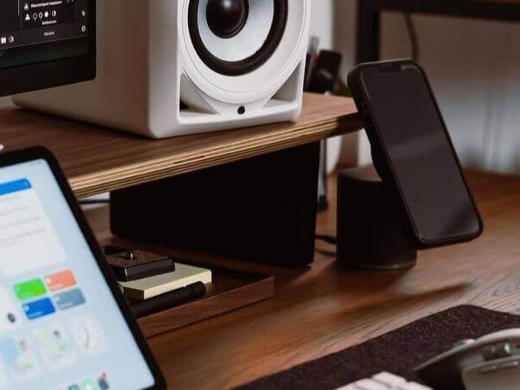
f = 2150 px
[request] Tell me how far into the scene the phone stand at pixel (369, 222) sits, measured from the camera. Measure in feet. Just the number.
[reply] 5.4
[request] please estimate depth for the speaker woofer cone at pixel (254, 16)
Measure in feet. Just the number.
[reply] 5.2
[request] What's the z-distance of the black smartphone at pixel (415, 152) from the camera, in feet? Just the number.
[reply] 5.4
[request] From where the camera sits, does the spot at pixel (404, 273) lie nearer than the spot at pixel (27, 162)?
[reply] Nope.
[request] Next, the distance between the black smartphone at pixel (415, 152) and the speaker woofer cone at pixel (254, 16). Measure in feet. Just the number.
[reply] 0.5
[request] how far between the wooden tray at pixel (212, 299) and the phone stand at pixel (369, 222)
Measure in feet. Just the number.
[reply] 0.5
[request] Please estimate how far the spot at pixel (404, 273) lies from the spot at pixel (27, 162). Measure in feet. Just the number.
[reply] 1.2
